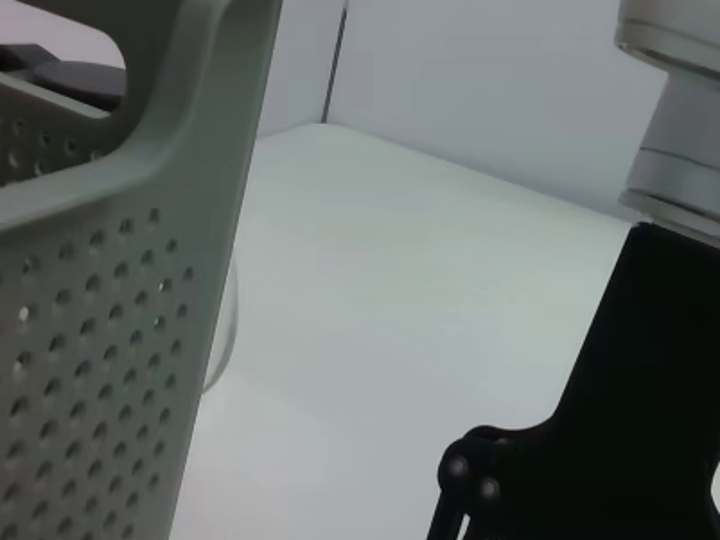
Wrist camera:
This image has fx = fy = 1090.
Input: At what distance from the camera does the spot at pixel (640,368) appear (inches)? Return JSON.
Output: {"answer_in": 9.2}
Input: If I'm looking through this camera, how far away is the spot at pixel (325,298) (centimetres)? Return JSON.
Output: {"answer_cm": 56.0}
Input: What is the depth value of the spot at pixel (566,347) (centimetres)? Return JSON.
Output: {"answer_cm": 56.2}
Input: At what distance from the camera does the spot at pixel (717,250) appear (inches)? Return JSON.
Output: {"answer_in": 8.9}
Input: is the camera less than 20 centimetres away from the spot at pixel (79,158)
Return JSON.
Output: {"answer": false}
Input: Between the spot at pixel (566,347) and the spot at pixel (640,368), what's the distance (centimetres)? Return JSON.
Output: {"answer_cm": 33.1}
